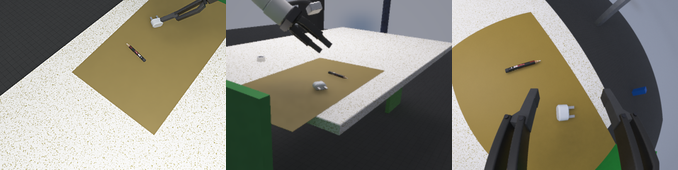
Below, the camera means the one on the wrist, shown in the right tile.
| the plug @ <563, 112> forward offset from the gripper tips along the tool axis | 5cm |
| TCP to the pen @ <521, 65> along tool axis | 10cm |
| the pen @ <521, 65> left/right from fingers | Left 11cm |
